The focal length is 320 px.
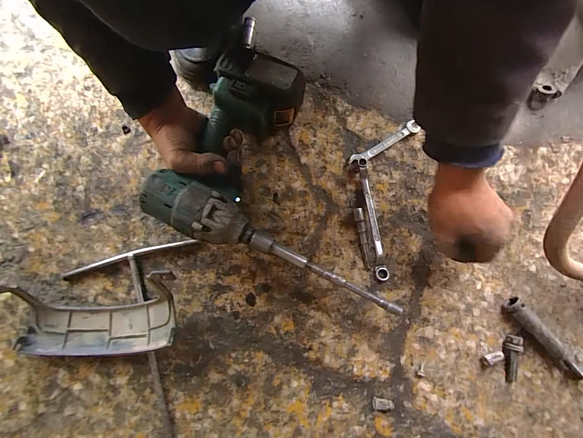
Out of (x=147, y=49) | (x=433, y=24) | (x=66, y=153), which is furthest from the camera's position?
(x=66, y=153)

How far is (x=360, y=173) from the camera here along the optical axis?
0.450m

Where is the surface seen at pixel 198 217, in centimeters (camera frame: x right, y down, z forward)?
(-10.0, -0.3, 33.5)

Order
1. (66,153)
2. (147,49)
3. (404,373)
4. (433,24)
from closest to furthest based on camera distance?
(433,24) → (147,49) → (404,373) → (66,153)

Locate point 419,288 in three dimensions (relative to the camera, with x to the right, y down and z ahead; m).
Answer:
(0.168, 0.091, 0.430)

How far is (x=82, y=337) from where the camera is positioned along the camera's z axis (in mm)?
403

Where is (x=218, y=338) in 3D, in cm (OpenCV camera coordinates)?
(-9.6, 15.4, 41.4)

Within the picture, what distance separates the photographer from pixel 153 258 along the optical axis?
42.7 cm

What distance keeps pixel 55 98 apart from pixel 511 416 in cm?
76.6

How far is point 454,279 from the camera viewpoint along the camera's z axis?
1.418 feet

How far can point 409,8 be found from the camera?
444 millimetres

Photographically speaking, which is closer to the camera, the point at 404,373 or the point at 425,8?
the point at 425,8

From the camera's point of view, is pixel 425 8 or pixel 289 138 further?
pixel 289 138

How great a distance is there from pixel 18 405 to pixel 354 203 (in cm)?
50.3

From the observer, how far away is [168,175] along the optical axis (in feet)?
1.158

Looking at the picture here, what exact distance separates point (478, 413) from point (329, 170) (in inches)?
14.06

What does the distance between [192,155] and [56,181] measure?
0.824 ft

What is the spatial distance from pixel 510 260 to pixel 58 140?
665mm

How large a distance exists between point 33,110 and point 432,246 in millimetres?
624

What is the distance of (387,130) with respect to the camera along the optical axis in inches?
18.41

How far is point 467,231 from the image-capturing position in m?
0.342

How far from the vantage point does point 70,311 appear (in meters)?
0.410
